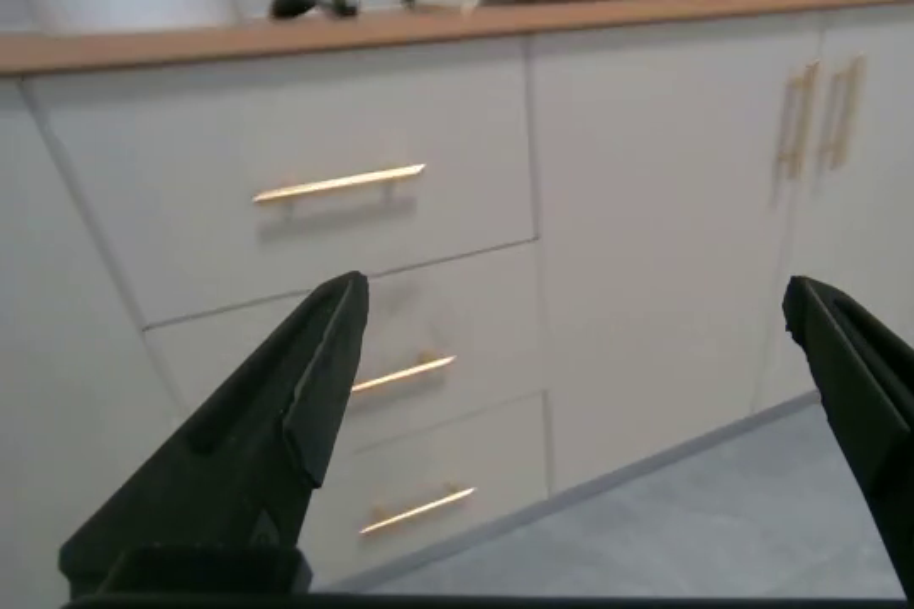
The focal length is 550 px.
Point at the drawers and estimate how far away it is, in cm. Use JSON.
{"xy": [339, 237], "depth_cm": 53.5}
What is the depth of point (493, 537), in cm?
86.8
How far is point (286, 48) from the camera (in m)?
0.429
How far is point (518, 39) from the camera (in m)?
0.515
